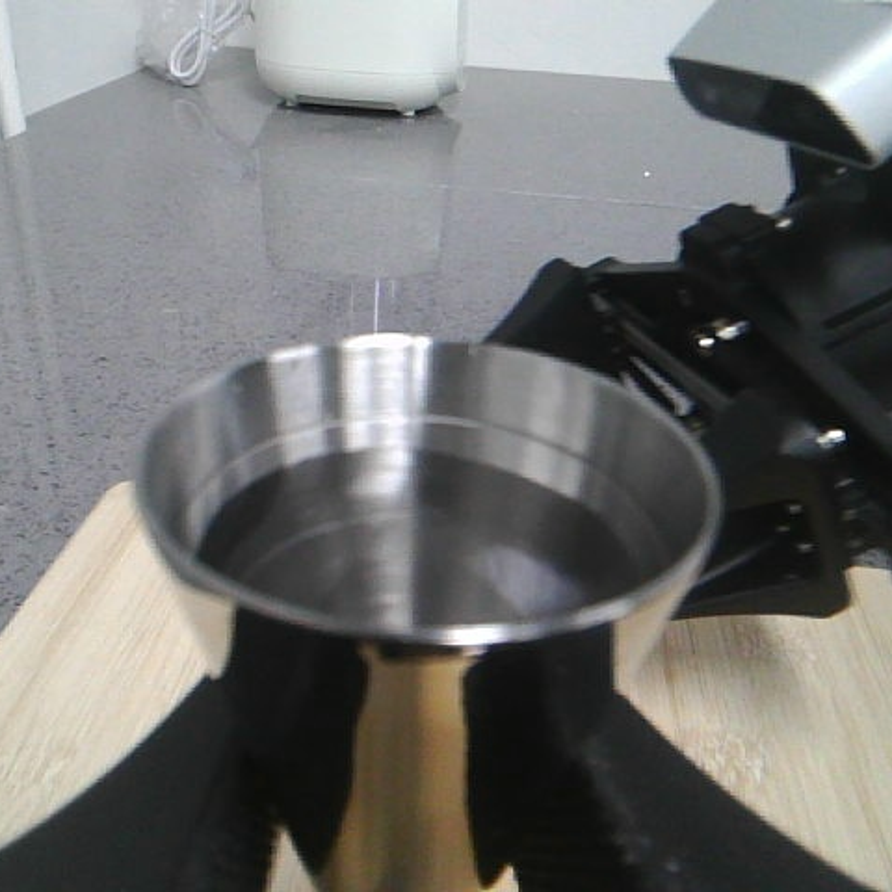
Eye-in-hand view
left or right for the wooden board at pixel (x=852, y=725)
That's right.
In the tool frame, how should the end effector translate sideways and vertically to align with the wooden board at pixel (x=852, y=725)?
Move the gripper 115 millimeters to the right and 86 millimeters down.
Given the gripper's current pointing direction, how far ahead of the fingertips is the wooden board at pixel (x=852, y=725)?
About 93 millimeters.
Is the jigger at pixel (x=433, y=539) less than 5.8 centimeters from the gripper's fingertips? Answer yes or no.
Yes
